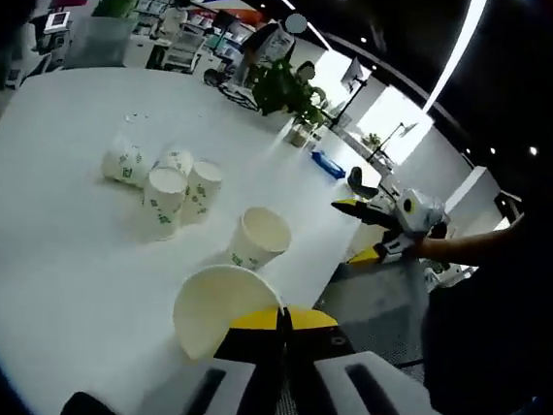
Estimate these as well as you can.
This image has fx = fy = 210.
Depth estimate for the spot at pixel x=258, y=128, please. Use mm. 802 mm
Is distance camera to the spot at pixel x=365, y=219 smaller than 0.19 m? No
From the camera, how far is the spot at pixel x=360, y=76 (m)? 1.889 m
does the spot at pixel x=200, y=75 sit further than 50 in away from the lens Yes
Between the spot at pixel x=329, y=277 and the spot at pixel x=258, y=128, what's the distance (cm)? 64.9 cm
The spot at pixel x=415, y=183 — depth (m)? 4.615 m
